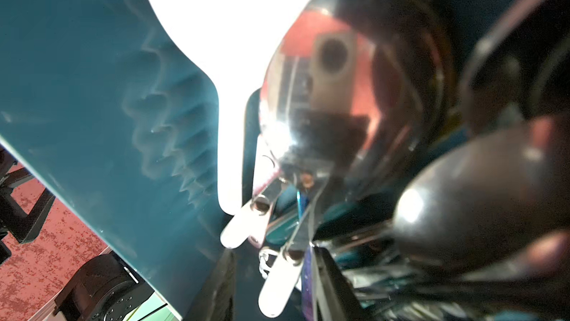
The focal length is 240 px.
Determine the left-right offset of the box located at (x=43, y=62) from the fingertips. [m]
0.052 metres to the left.
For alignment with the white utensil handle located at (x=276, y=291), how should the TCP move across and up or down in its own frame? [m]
0.001 metres to the right / 0.028 metres down.
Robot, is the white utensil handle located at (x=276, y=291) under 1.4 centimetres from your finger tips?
No.
